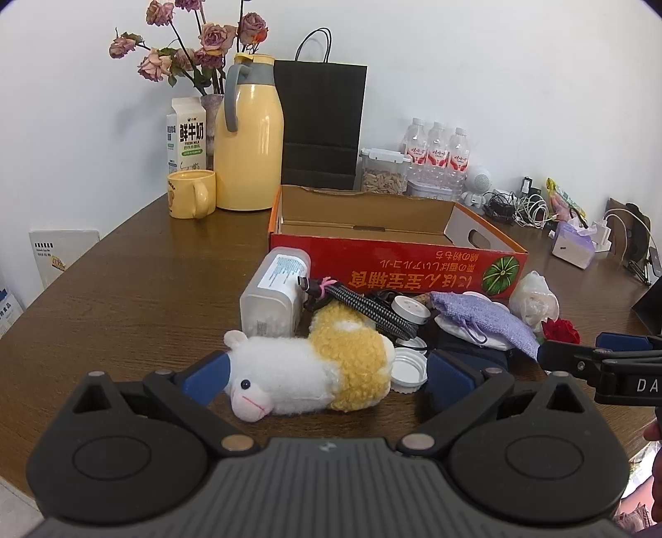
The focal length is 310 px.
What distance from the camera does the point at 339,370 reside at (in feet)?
0.60

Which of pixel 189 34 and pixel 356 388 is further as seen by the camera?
pixel 189 34

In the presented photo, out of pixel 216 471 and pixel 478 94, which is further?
pixel 478 94

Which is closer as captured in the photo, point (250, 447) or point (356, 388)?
point (250, 447)

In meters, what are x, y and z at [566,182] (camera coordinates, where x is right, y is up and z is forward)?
(0.843, 0.333, 0.821)

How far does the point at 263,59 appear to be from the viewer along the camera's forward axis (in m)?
0.47

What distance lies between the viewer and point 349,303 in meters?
0.23

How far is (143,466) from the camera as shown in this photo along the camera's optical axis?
0.04m

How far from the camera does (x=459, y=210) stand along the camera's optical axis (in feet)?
1.73

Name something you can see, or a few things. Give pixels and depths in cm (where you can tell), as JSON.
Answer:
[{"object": "empty red cardboard box", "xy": [414, 271], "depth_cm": 34.0}, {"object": "clear plastic container", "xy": [271, 296]}, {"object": "white-and-yellow plush sheep", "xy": [306, 373], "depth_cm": 18.4}, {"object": "braided cable", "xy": [372, 308]}, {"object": "yellow thermos", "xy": [248, 137], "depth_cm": 51.4}]

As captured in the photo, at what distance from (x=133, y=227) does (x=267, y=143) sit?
29.4 centimetres

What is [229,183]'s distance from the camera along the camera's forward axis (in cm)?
55.2

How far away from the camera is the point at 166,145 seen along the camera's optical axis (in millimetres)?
729

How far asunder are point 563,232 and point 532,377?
1.600 ft

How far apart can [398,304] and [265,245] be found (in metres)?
0.24

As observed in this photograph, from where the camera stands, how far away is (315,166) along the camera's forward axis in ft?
2.25

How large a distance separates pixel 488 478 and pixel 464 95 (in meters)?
0.92

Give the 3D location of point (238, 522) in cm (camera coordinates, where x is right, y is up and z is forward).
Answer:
(-1.5, -4.0, 3.7)
